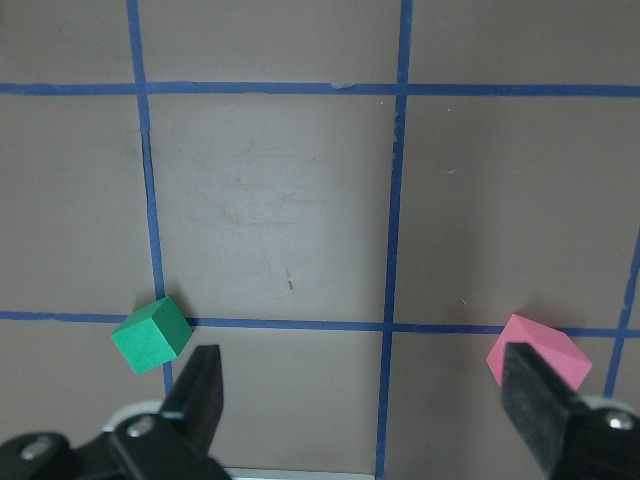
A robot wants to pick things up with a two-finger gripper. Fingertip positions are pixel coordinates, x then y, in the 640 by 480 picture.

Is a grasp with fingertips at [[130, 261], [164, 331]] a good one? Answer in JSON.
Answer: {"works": false, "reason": "finger_hits_object"}

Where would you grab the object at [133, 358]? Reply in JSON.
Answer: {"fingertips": [[150, 293], [162, 367]]}

